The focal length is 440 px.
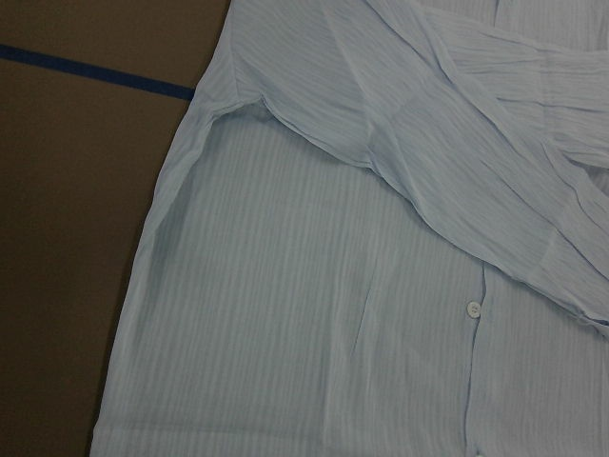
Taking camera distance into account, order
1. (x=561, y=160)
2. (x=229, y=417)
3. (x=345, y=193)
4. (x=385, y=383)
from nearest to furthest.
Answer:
(x=229, y=417) < (x=385, y=383) < (x=345, y=193) < (x=561, y=160)

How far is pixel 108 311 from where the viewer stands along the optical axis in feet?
0.914

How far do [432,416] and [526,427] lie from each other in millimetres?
81

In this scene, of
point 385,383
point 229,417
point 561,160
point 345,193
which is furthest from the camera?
point 561,160

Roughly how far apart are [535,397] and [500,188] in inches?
6.66

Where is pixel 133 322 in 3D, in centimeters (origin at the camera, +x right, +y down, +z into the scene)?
(-10.8, 5.8, 28.0)

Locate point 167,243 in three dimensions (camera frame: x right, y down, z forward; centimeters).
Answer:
(-9.1, 0.8, 29.5)

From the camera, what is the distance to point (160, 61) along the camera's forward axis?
31.8cm

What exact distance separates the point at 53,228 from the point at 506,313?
335 millimetres

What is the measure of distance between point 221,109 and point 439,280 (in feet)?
0.683

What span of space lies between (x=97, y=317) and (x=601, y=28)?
1.739ft

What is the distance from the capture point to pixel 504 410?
335mm

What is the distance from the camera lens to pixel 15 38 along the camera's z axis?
0.295 m

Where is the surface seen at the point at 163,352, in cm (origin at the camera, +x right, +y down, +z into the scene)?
(-9.0, 7.7, 28.2)

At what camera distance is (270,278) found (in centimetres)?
30.9

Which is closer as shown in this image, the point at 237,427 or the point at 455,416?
the point at 237,427

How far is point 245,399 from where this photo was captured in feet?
0.948

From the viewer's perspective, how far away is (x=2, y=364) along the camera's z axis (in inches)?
10.17

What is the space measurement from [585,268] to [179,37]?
1.249ft

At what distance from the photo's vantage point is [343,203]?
0.334 meters

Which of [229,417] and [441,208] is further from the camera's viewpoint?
[441,208]

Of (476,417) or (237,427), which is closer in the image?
(237,427)

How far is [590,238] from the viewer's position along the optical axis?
1.273 feet
